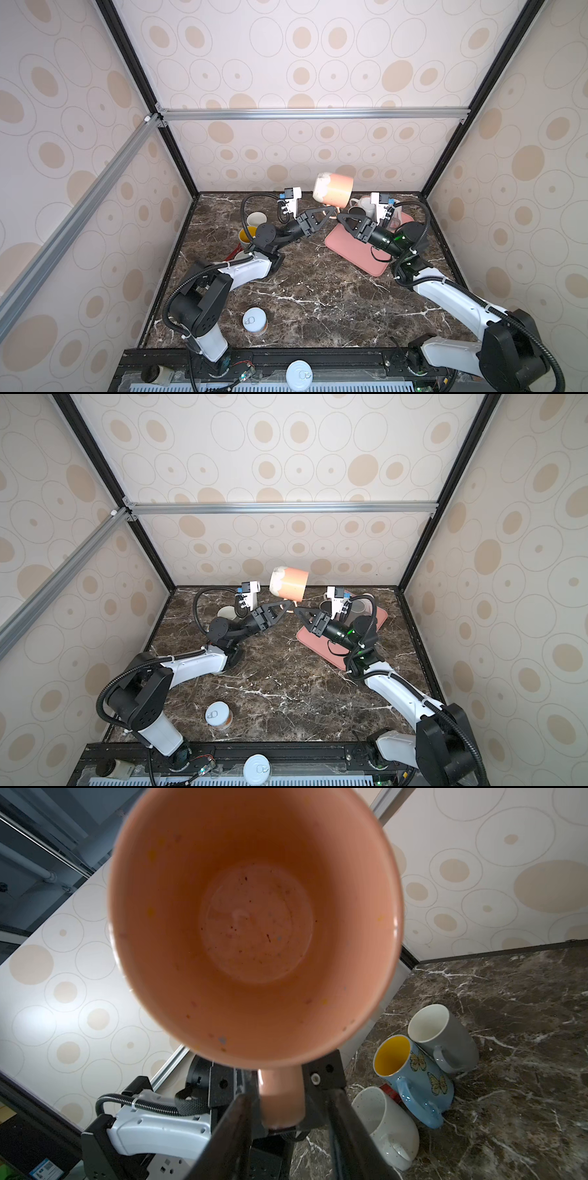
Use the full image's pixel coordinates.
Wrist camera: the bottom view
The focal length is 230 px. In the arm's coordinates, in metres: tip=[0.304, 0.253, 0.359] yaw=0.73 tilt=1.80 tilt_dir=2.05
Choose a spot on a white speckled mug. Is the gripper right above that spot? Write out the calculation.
White speckled mug: at (386, 1123)
Spot straight below the gripper: (287, 1102)
Error right in the picture ≈ -0.050 m (measured in the arm's xy plane; from this camera angle, the point appears right of the landing spot)
Error up in the picture ≈ 0.256 m (measured in the arm's xy plane; from this camera angle, the point appears below the landing spot)
Picture right, in the arm's axes = (cos(yaw), sin(yaw)) = (cos(0.73), sin(0.73)) = (0.745, 0.667)
Picture up, in the arm's axes = (-sin(yaw), cos(yaw)) = (-0.667, 0.745)
Move = error right × picture right + error up × picture up = -0.050 × (0.745, 0.667) + 0.256 × (-0.667, 0.745) = (-0.208, 0.157) m
Goal = tip + move = (0.304, 0.253) + (-0.208, 0.157) = (0.096, 0.410) m
Length of the move = √((-0.208)² + 0.157²) = 0.261 m
Lined up (within 0.02 m)? 0.261 ≥ 0.02, so no
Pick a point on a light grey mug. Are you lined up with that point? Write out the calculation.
Light grey mug: at (441, 1037)
Spot straight below the gripper: (287, 1102)
Error right in the picture ≈ 0.107 m
Error up in the picture ≈ 0.281 m
Picture right, in the arm's axes = (cos(yaw), sin(yaw)) = (cos(0.73), sin(0.73)) = (0.745, 0.667)
Picture up, in the arm's axes = (-sin(yaw), cos(yaw)) = (-0.667, 0.745)
Move = error right × picture right + error up × picture up = 0.107 × (0.745, 0.667) + 0.281 × (-0.667, 0.745) = (-0.108, 0.281) m
Goal = tip + move = (0.304, 0.253) + (-0.108, 0.281) = (0.196, 0.534) m
Length of the move = √((-0.108)² + 0.281²) = 0.301 m
Lined up (within 0.02 m)? 0.301 ≥ 0.02, so no
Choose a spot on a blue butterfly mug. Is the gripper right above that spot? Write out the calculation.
Blue butterfly mug: at (416, 1076)
Spot straight below the gripper: (287, 1102)
Error right in the picture ≈ 0.034 m
Error up in the picture ≈ 0.275 m
Picture right, in the arm's axes = (cos(yaw), sin(yaw)) = (cos(0.73), sin(0.73)) = (0.745, 0.667)
Picture up, in the arm's axes = (-sin(yaw), cos(yaw)) = (-0.667, 0.745)
Move = error right × picture right + error up × picture up = 0.034 × (0.745, 0.667) + 0.275 × (-0.667, 0.745) = (-0.158, 0.228) m
Goal = tip + move = (0.304, 0.253) + (-0.158, 0.228) = (0.146, 0.481) m
Length of the move = √((-0.158)² + 0.228²) = 0.277 m
Lined up (within 0.02 m)? 0.277 ≥ 0.02, so no
